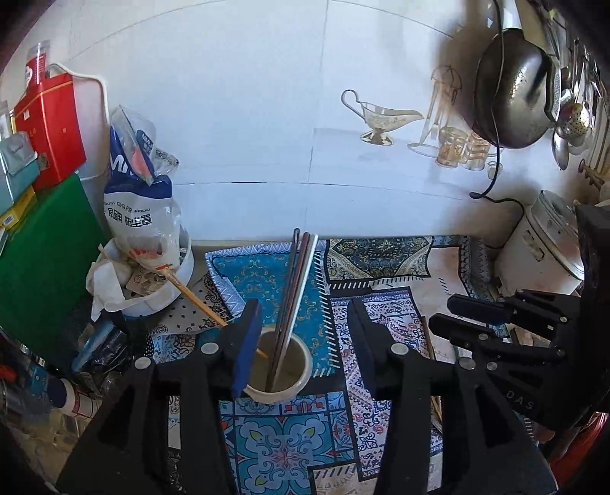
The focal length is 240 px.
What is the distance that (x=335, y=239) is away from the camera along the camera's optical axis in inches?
17.27

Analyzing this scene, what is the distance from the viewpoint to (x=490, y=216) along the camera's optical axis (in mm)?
434

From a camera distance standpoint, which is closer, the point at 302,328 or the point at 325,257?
the point at 302,328

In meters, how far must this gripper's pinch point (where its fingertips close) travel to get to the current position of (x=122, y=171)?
0.245

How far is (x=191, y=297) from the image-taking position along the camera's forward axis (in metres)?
0.210

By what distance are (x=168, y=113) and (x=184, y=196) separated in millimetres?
150

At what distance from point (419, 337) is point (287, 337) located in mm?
252

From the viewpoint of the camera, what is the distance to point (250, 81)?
0.821 feet

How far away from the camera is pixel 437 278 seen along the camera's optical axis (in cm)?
46.8

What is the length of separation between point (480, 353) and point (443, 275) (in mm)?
439

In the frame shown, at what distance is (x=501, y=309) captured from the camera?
0.416 feet

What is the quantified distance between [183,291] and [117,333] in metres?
0.182

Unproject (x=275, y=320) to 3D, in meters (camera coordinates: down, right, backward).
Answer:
(0.126, -0.050, -0.375)

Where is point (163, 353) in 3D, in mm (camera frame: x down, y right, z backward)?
(177, -232, -302)

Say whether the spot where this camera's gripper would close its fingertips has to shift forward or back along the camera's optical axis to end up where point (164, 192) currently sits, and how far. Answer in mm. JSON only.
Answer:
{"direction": "forward", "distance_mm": 109}

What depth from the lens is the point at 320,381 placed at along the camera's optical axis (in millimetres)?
305

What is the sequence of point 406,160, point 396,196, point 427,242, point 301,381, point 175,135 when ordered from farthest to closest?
point 427,242, point 396,196, point 406,160, point 175,135, point 301,381

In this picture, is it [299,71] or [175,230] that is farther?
[175,230]

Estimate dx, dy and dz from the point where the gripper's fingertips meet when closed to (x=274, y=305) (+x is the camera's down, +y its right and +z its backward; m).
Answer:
(0.070, -0.054, -0.265)

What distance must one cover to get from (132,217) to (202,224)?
170 mm

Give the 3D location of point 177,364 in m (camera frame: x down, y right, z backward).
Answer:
(0.046, -0.049, -0.071)

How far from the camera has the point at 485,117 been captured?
0.241 m

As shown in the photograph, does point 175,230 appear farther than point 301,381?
Yes

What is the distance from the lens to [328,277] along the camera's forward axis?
0.452m

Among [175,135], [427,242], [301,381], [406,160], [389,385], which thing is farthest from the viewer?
[427,242]

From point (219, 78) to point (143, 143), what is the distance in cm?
13.3

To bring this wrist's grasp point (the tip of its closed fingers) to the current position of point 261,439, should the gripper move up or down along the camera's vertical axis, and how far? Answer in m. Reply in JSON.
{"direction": "down", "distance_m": 0.229}
